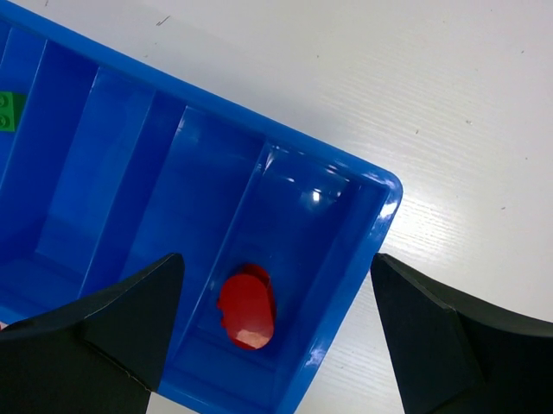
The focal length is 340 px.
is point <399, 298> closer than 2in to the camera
No

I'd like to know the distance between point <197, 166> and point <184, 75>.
Approx. 3.0in

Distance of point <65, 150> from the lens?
Approx. 11.4in

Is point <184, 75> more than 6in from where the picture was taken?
Yes

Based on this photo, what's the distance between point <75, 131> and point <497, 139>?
Approx. 13.9in

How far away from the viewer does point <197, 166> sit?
Approx. 11.4in

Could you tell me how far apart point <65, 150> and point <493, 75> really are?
Approx. 14.2in

